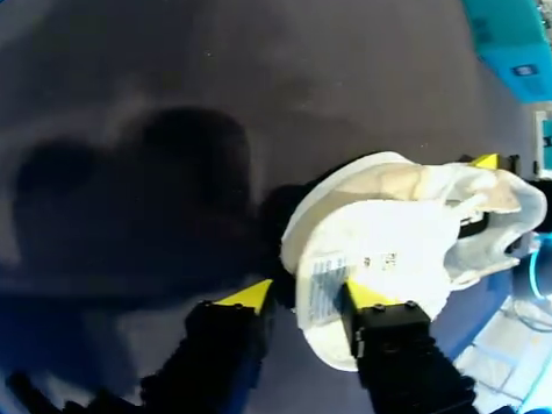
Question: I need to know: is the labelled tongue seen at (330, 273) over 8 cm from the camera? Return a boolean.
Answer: true

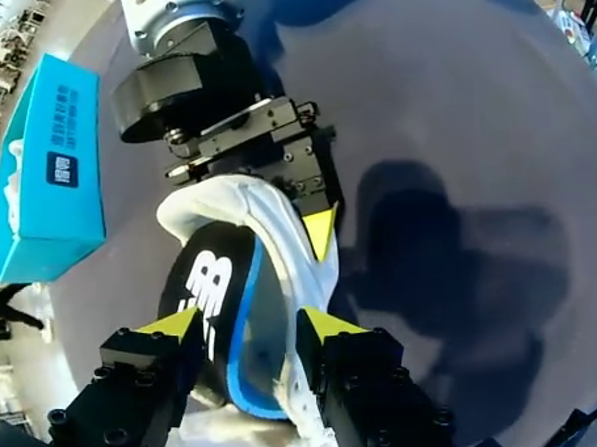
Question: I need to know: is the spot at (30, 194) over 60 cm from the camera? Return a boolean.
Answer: false

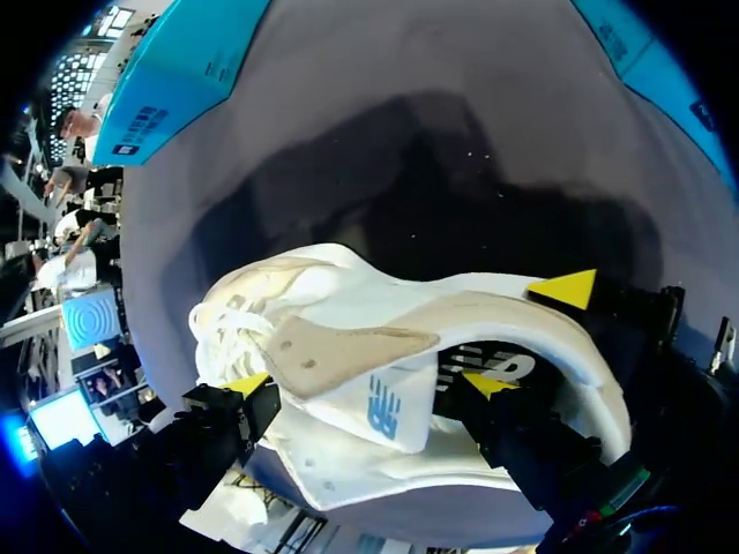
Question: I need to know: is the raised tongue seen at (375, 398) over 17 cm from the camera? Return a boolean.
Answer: false

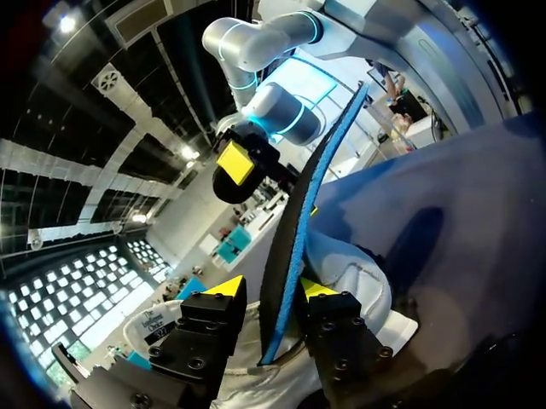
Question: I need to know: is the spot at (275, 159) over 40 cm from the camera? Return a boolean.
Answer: false

